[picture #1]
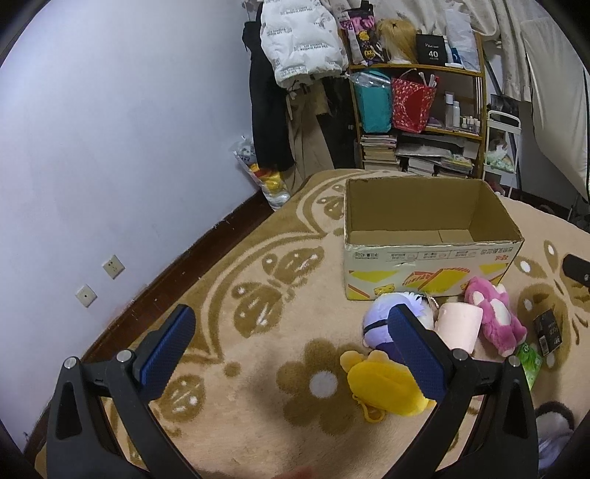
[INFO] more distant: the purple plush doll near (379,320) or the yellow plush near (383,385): the purple plush doll
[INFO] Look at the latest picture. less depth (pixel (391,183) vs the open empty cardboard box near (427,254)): the open empty cardboard box near (427,254)
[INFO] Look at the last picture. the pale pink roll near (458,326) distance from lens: 17.6 cm
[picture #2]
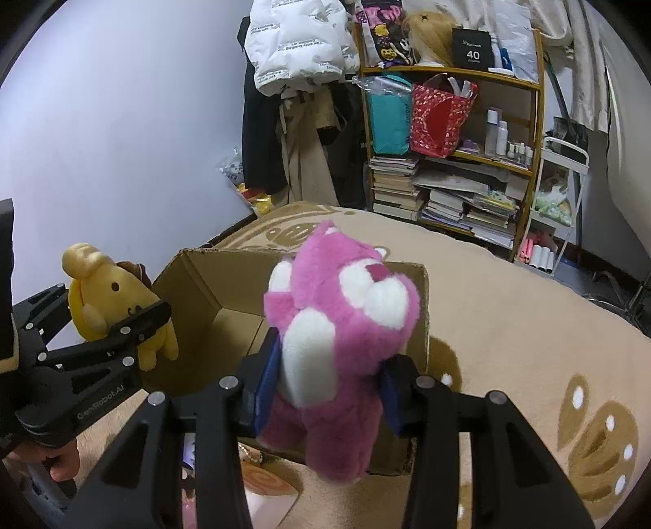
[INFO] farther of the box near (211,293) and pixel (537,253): pixel (537,253)
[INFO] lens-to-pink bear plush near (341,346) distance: 9.1 cm
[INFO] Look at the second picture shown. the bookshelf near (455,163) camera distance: 81.6 cm
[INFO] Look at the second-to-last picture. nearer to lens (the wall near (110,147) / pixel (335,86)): the wall near (110,147)
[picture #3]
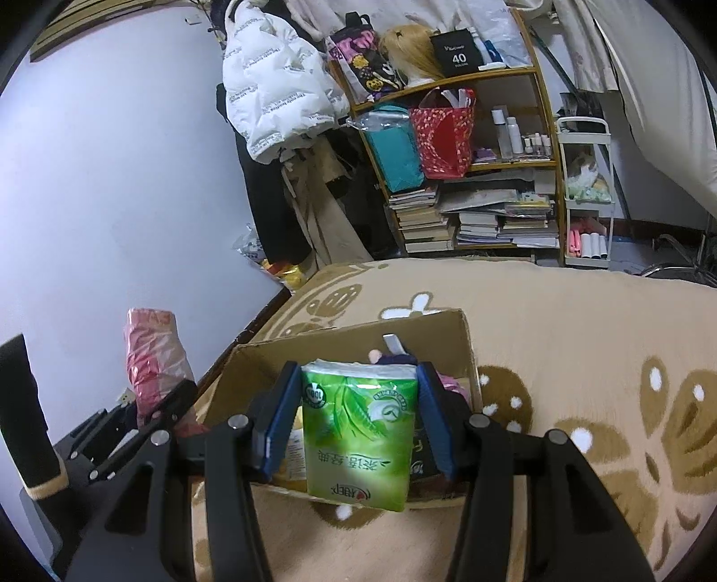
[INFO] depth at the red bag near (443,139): 74.4 cm
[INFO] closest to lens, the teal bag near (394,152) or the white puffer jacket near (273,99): the white puffer jacket
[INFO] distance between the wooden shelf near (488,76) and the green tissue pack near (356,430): 99.3 cm
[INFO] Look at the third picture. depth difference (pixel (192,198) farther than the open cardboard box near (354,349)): 71.2 cm
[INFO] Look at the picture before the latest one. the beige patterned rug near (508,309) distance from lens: 26.2 cm
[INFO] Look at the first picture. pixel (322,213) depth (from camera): 50.2 cm
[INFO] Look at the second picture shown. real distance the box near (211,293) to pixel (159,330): 14.3 cm
